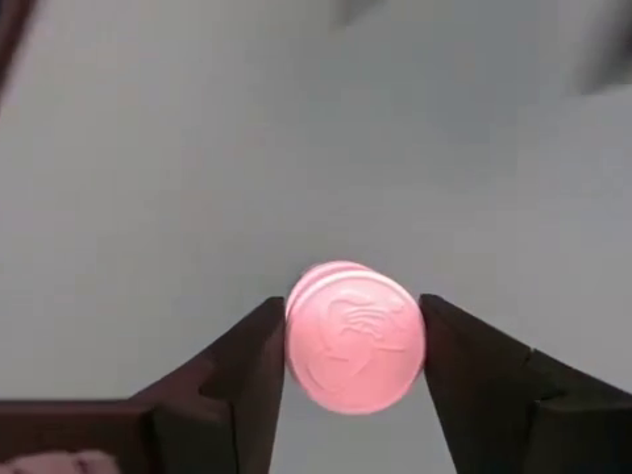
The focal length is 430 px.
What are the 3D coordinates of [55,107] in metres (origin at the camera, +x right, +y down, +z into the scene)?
(-0.111, -0.055, 0.178)

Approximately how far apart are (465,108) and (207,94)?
0.111 metres

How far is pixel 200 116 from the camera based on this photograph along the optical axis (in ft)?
0.591

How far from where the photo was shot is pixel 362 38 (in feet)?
0.610

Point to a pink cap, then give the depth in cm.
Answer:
(354, 335), 9.8 cm

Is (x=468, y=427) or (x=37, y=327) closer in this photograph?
(x=468, y=427)

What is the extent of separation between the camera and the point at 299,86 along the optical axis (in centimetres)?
18.3

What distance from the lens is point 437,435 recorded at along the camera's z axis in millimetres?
170

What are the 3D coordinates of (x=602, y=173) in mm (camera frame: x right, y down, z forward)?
(123, -27, 184)

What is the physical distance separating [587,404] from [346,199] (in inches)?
5.14

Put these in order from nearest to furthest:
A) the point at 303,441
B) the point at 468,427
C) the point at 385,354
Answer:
the point at 468,427 → the point at 385,354 → the point at 303,441

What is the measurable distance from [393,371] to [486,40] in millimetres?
159

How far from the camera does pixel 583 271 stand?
179 mm

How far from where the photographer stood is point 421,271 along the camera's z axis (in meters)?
0.177

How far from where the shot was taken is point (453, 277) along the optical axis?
0.582 feet

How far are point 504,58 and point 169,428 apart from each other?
0.201 meters

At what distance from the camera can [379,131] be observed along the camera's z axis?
0.182 metres

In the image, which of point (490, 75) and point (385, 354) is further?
point (490, 75)
